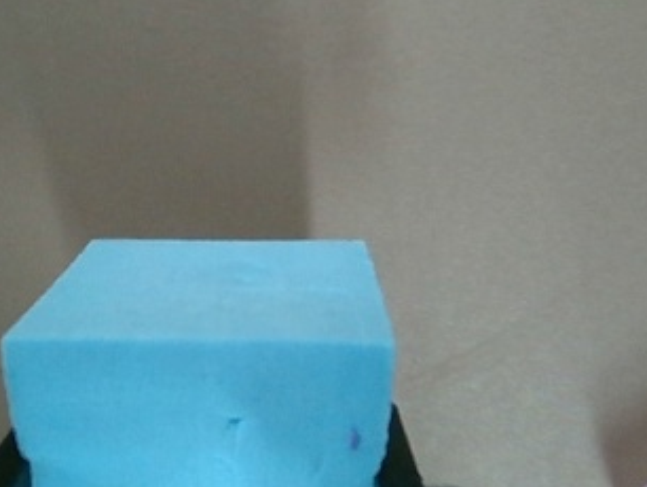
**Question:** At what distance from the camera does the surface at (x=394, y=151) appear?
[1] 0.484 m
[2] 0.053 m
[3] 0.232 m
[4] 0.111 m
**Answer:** [3] 0.232 m

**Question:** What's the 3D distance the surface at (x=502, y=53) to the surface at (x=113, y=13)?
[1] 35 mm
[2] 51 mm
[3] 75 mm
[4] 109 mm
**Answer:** [4] 109 mm

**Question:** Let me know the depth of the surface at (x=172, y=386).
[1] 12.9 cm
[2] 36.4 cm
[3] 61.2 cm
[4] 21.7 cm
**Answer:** [1] 12.9 cm

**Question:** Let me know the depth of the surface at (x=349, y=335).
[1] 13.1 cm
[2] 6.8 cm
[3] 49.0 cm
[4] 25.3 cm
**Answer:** [1] 13.1 cm

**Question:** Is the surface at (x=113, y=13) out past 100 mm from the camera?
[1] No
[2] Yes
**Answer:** [2] Yes

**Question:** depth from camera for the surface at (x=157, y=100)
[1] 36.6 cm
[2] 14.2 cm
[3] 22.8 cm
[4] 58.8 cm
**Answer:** [3] 22.8 cm

